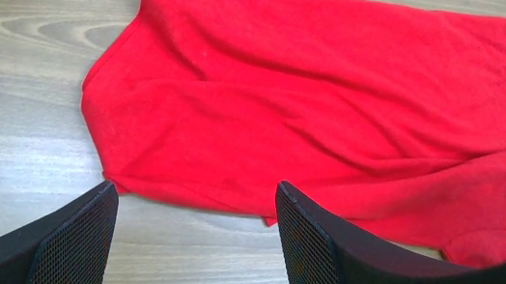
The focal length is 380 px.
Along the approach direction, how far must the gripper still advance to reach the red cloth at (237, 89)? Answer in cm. 16
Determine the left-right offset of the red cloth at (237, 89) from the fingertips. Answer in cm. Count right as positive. 3
